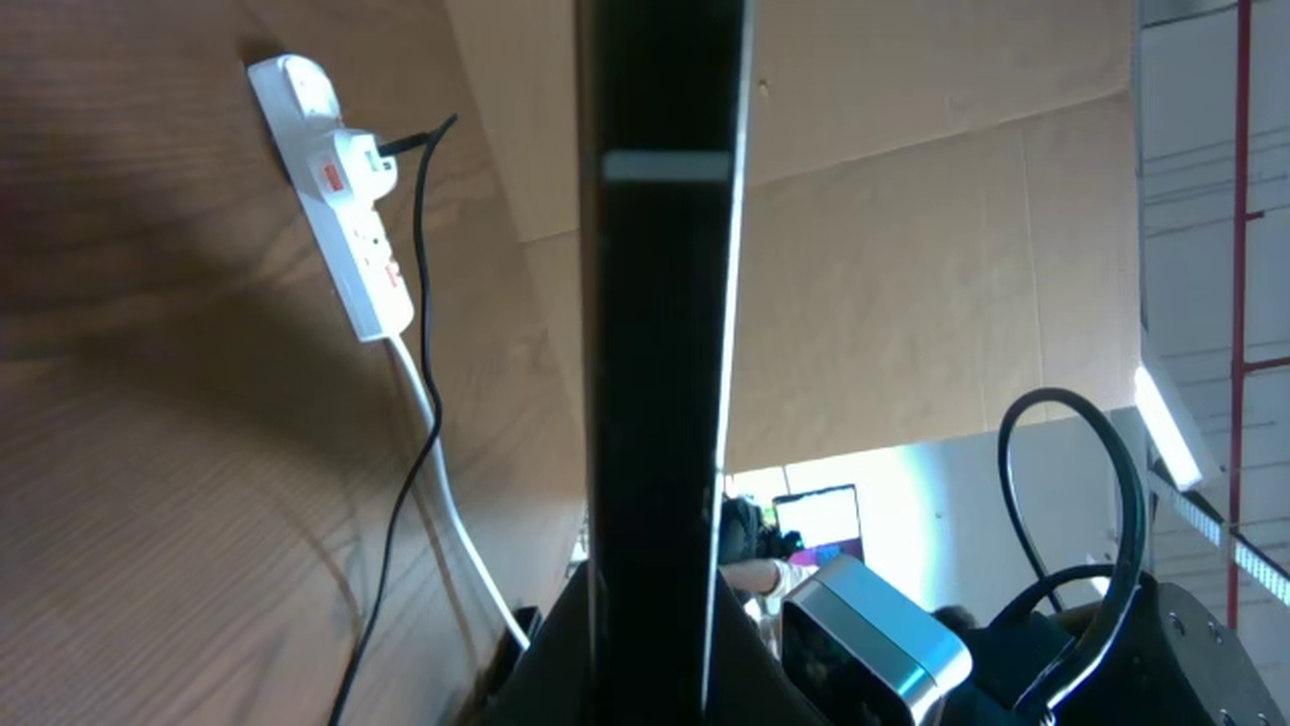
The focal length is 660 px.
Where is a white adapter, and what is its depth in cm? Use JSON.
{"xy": [343, 172], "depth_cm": 44.6}
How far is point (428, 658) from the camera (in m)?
0.511
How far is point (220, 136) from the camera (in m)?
0.407
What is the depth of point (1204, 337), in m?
2.857
